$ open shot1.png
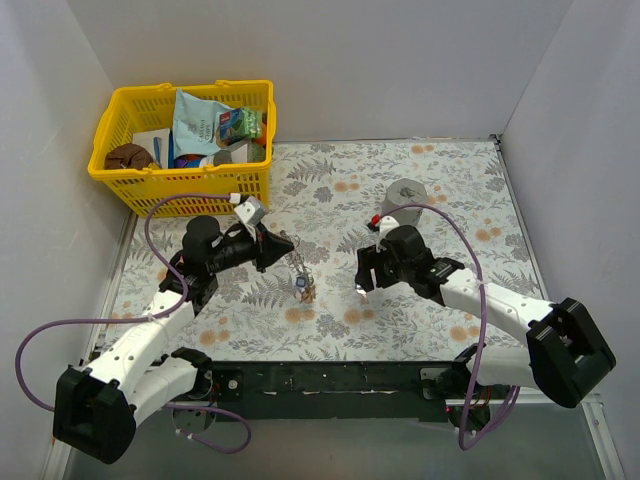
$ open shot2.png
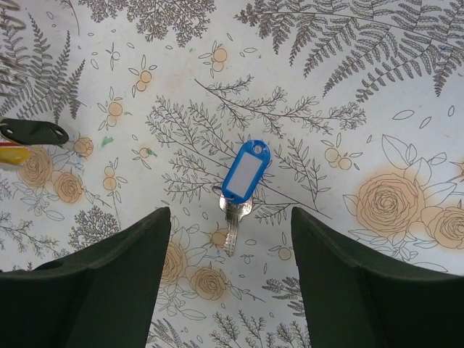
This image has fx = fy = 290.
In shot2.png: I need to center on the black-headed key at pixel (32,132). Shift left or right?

Left

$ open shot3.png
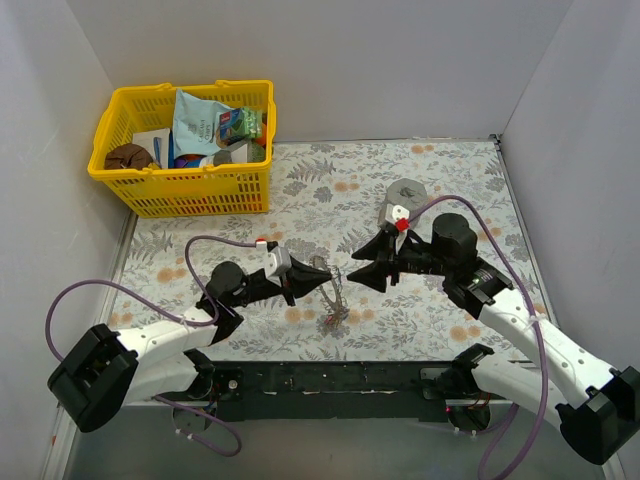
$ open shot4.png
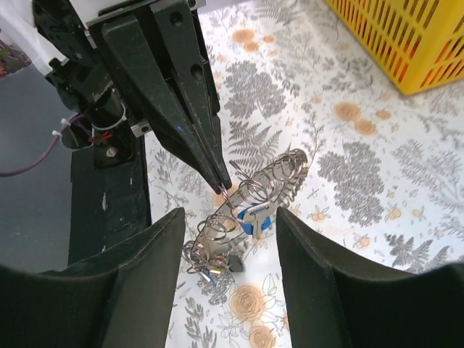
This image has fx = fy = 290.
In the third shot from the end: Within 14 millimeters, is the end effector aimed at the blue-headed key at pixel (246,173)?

No

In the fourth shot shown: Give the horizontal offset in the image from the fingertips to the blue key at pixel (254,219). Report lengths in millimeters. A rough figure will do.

Right by 17 millimeters

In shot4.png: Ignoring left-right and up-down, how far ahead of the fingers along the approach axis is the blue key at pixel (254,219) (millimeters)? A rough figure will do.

Approximately 29 millimeters

